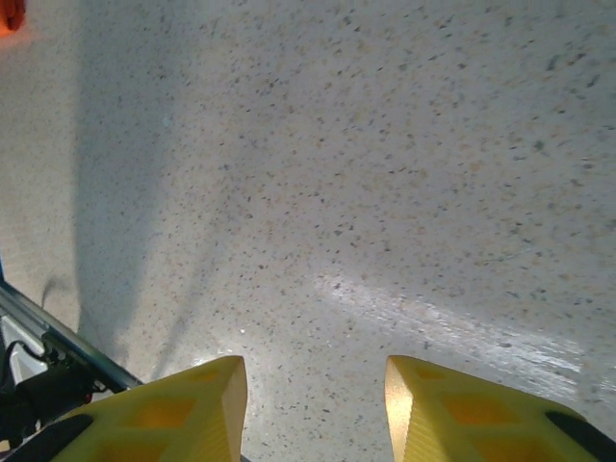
**Which is closer to the camera if you compare the point at x=418, y=80 and the point at x=320, y=405?**
the point at x=418, y=80

**Find the distance between the point at x=217, y=149 and the camera.**
26.6 cm

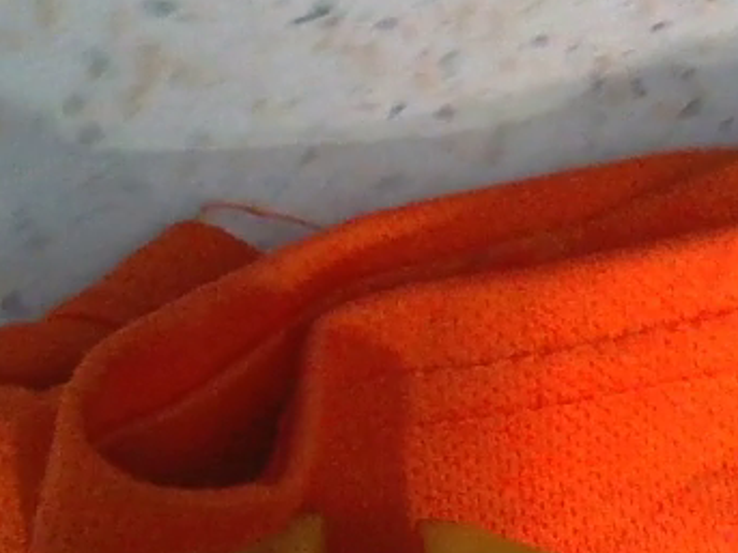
**Find the distance between the point at x=252, y=199 and the camera.**
9.5 cm

